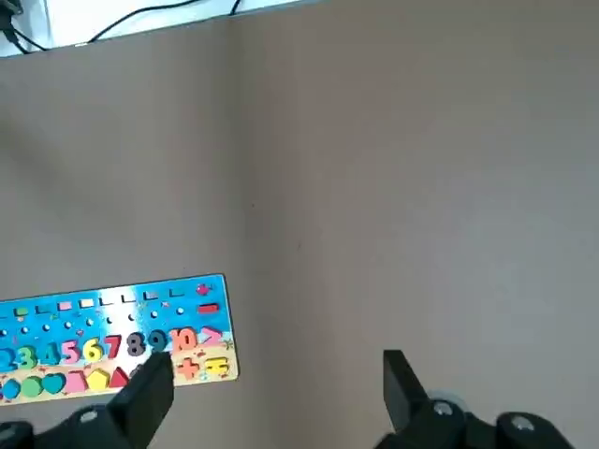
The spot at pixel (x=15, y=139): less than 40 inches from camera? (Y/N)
Y.

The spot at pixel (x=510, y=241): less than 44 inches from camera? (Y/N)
Y.

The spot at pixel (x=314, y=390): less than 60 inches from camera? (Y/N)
Y.

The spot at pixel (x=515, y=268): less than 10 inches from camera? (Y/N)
N.

